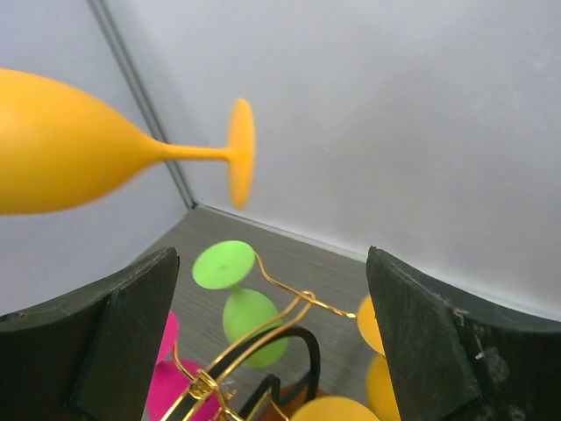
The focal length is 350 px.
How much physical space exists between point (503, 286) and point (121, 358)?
0.63m

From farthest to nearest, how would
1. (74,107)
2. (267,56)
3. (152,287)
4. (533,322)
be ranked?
1. (267,56)
2. (74,107)
3. (152,287)
4. (533,322)

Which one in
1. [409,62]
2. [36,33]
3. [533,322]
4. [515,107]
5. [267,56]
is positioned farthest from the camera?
[36,33]

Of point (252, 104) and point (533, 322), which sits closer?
point (533, 322)

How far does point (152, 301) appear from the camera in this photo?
12.1cm

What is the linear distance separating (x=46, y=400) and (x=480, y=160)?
0.52m

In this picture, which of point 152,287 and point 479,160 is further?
point 479,160

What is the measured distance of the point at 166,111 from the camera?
32.76 inches

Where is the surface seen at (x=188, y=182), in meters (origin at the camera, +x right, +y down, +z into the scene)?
(-0.247, -0.090, 0.980)

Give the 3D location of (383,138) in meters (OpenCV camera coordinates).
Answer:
(0.165, -0.117, 0.527)

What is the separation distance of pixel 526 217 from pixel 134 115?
32.21 inches

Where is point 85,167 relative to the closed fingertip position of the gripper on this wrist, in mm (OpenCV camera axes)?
(-102, -44, 37)

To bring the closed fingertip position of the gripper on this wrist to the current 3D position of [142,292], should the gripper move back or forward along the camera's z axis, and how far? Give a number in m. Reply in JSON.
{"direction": "back", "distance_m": 0.038}

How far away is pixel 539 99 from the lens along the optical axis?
1.245ft

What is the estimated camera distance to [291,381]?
0.54m

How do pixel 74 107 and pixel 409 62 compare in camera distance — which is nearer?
pixel 74 107

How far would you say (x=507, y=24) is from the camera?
0.36 m

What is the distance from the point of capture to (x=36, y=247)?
73.3cm

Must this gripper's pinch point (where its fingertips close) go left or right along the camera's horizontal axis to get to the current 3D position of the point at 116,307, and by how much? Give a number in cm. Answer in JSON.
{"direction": "left", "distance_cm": 4.1}

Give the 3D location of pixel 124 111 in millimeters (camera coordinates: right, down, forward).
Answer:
(-359, -244, 815)

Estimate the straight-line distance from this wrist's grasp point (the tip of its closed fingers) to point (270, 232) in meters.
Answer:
0.68

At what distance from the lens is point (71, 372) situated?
0.243 ft

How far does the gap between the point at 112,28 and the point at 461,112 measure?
0.71 meters

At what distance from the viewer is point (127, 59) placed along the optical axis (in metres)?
0.77

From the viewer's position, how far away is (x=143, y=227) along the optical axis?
3.051 feet

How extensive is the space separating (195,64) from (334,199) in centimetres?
38.1

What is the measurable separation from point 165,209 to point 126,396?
91.5cm
